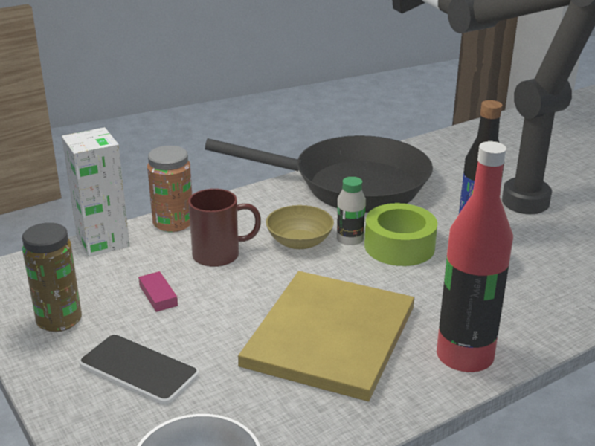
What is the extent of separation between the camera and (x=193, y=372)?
107.7 cm

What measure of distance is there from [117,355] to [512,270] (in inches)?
23.67

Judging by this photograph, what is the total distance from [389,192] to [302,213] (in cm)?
19.0

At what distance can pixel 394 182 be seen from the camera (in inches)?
60.36

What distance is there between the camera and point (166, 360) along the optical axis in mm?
1098

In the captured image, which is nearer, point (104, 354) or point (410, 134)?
point (104, 354)

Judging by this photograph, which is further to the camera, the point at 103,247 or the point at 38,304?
the point at 103,247

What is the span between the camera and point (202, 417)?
37.89 inches

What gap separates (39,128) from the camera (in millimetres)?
3044

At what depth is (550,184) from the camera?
1.54m

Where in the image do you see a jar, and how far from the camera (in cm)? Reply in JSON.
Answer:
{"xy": [51, 276], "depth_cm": 110.9}

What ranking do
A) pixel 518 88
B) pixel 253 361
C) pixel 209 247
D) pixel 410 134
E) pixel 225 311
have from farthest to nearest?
pixel 410 134, pixel 518 88, pixel 209 247, pixel 225 311, pixel 253 361

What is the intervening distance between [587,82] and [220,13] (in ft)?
6.12

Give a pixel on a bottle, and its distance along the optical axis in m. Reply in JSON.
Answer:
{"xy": [476, 270], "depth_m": 1.014}

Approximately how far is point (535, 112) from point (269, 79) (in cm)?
287.4

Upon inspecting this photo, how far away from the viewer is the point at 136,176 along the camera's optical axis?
3376 mm

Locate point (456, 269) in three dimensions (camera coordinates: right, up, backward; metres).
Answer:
(0.192, -0.056, -1.030)

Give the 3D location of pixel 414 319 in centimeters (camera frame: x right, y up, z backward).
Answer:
(16.4, -13.5, -118.9)

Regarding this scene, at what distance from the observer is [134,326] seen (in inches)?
46.14
